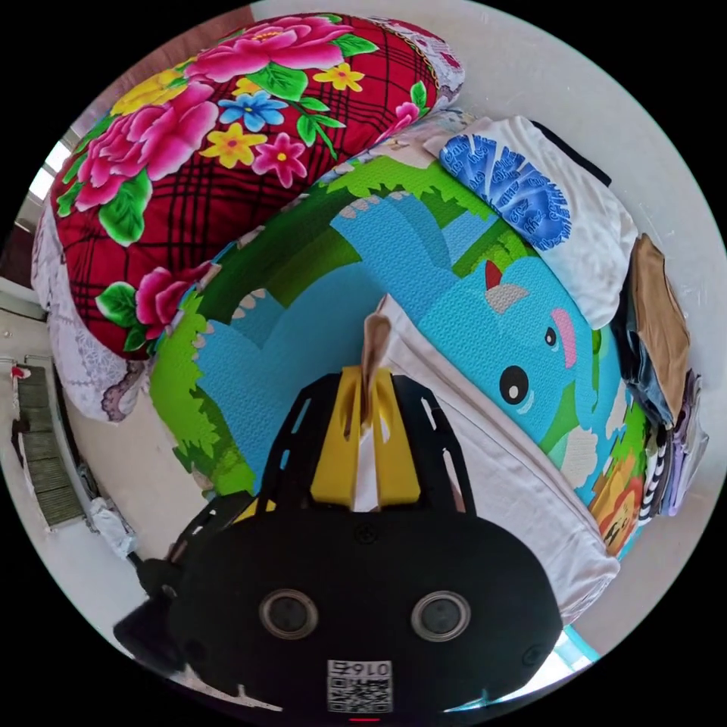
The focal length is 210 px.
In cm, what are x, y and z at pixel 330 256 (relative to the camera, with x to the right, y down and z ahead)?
(-4.0, -12.5, 21.5)

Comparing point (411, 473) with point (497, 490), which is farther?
point (497, 490)

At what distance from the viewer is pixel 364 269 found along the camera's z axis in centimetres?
21.6

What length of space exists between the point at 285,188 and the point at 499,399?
34.9 centimetres

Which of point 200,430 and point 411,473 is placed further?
point 200,430

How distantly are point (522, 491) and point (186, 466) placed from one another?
1.448ft

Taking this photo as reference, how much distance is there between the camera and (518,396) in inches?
8.40

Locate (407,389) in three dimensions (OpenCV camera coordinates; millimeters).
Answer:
(19, 9, 99)

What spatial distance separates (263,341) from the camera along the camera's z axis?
0.207 metres

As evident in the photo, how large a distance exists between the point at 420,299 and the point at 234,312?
206 mm

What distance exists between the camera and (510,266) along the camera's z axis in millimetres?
224

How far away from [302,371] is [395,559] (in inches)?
7.40

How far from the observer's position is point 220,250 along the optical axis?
19.4cm

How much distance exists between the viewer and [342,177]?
0.223m

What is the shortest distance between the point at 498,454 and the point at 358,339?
0.668 feet

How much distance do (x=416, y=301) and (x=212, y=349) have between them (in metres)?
0.234

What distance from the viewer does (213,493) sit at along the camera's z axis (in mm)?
203

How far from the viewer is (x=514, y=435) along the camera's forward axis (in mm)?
206

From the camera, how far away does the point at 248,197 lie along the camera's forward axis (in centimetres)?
16.4

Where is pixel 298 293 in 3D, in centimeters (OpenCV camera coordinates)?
(-7.2, -8.0, 21.1)
